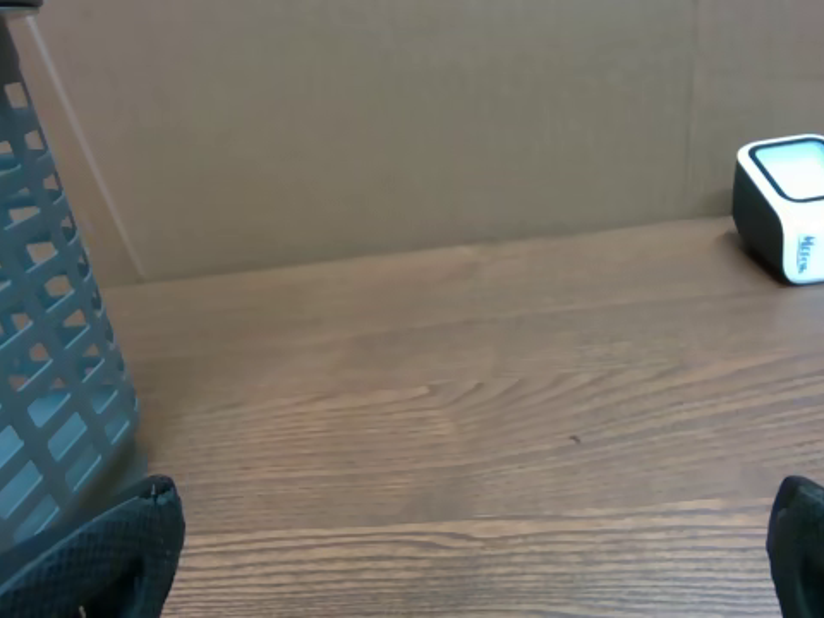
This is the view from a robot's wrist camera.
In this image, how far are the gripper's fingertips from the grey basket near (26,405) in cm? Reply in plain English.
Straight-line range from the fingertips to the grey basket near (26,405): 28.6 centimetres.
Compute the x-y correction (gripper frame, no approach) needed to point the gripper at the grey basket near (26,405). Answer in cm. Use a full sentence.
The in-plane displacement from the gripper axis to the grey basket near (26,405) amounts to 22.1 centimetres left and 9.3 centimetres down.
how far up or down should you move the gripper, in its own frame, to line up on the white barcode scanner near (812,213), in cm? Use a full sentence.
The up/down move of the end effector in its own frame that lines it up with the white barcode scanner near (812,213) is 5.1 centimetres down.
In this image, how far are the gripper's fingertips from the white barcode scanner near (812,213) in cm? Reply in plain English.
Straight-line range from the fingertips to the white barcode scanner near (812,213): 45.0 centimetres.
